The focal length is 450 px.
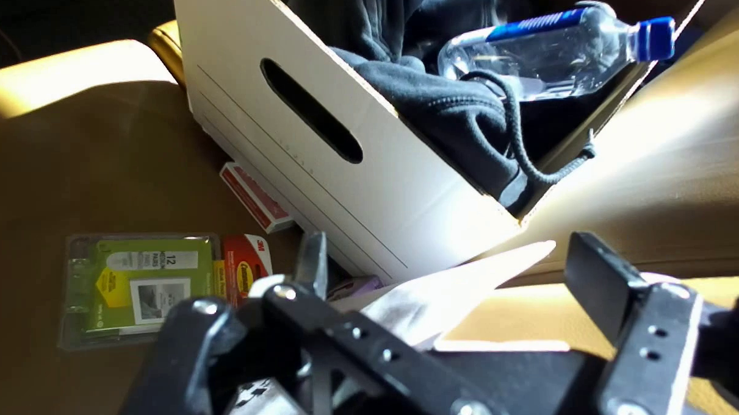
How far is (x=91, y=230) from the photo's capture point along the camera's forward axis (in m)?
0.40

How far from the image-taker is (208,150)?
0.50m

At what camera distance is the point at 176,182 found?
1.514ft

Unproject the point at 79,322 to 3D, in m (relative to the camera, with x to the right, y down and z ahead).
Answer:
(-0.231, 0.092, 0.355)

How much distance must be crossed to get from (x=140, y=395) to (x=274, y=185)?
0.39 metres

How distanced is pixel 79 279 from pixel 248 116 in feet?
0.64

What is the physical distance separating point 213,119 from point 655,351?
1.476 ft

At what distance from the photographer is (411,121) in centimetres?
26.8

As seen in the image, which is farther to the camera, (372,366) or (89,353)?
(89,353)

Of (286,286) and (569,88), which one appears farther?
(569,88)

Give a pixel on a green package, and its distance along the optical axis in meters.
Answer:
[150,284], 0.381 meters

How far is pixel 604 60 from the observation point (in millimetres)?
375

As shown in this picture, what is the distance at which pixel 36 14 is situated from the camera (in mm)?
1160

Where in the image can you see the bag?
(436, 298)

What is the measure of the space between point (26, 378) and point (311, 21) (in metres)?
0.34

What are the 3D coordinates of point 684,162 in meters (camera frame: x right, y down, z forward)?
(0.195, -0.028, 0.279)

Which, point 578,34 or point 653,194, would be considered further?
point 578,34

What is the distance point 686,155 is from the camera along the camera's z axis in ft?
0.94

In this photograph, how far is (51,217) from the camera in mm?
398

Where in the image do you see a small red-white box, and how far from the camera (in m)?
(257,197), 0.488 m
